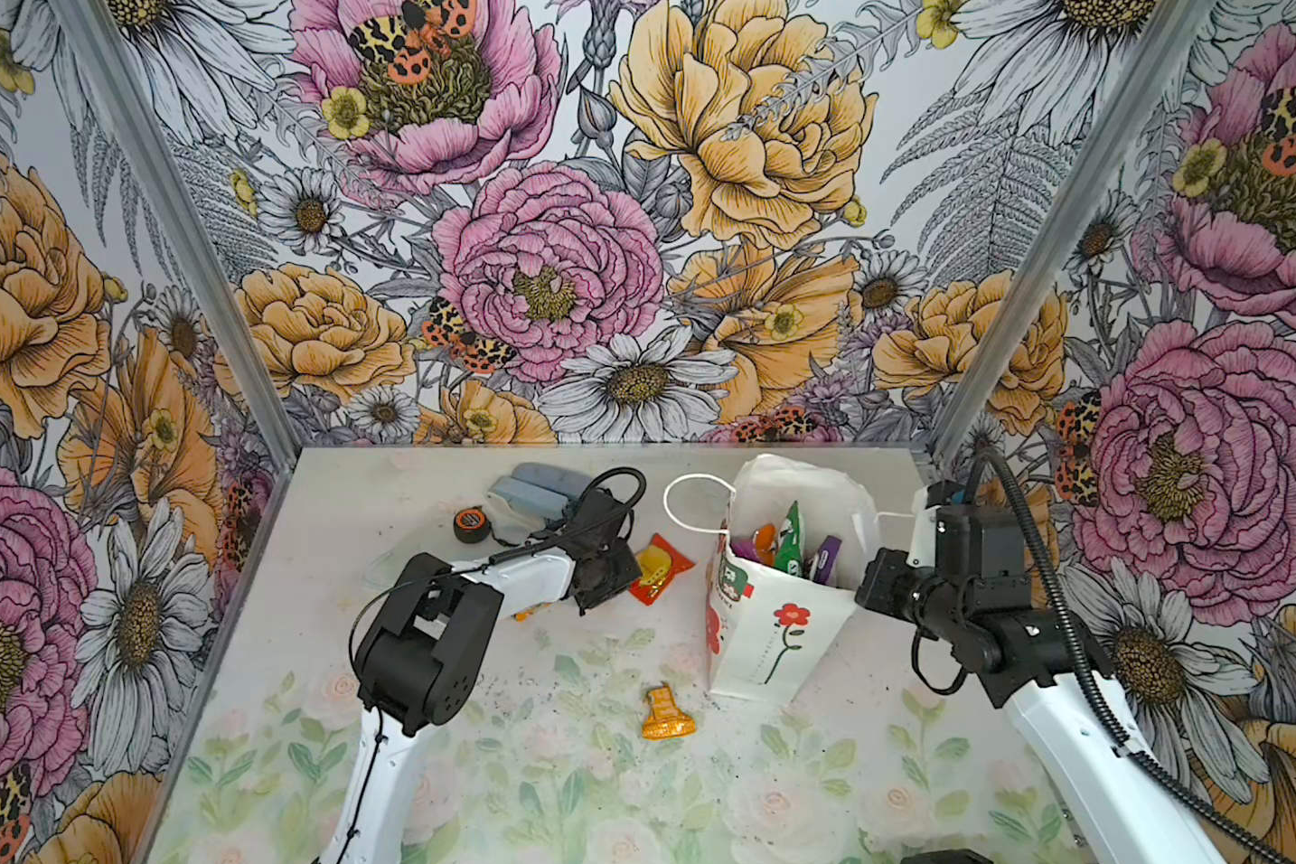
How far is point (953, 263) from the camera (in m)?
1.010
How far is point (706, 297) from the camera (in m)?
1.043
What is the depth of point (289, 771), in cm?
86.6
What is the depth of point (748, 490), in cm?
90.5
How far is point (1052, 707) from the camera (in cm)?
48.3
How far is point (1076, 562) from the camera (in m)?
0.950
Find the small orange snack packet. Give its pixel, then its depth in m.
(663, 719), 0.900 m
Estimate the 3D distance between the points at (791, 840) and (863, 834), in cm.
8.8
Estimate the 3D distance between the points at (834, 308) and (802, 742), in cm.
64.5
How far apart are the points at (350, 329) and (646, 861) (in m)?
0.865
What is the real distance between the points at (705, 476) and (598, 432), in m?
0.472
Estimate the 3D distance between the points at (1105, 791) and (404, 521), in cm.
95.4
